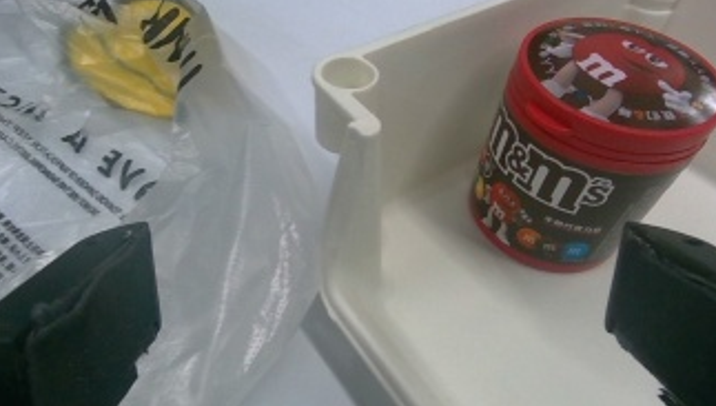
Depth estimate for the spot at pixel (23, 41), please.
about 0.272m
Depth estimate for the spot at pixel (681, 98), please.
about 0.147m
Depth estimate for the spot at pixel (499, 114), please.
about 0.177m
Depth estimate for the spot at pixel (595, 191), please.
about 0.157m
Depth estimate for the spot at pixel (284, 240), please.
about 0.134m
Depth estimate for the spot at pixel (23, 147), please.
about 0.218m
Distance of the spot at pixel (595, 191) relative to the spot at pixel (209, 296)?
about 0.122m
